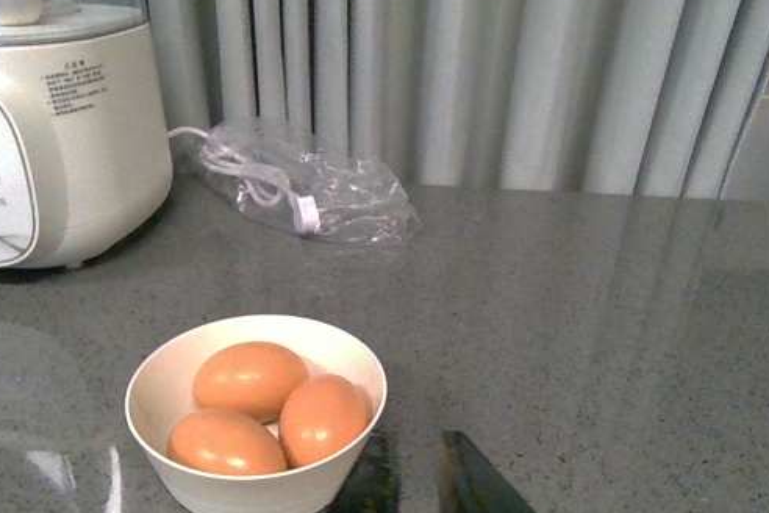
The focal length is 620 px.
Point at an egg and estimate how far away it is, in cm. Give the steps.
Position in the image: (221, 441)
Endpoints: (169, 441), (277, 441)
Size in pixels = 277 − 169 = 108 px
Physical size ≈ 4.7 cm
Distance = focal length × physical size ÷ size in pixels = 620 × 4.7 ÷ 108 = 27.0 cm
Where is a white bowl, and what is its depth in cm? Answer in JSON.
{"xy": [277, 499], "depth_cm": 25.2}
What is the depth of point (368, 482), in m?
0.084
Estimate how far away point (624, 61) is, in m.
0.607
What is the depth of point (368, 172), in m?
0.560
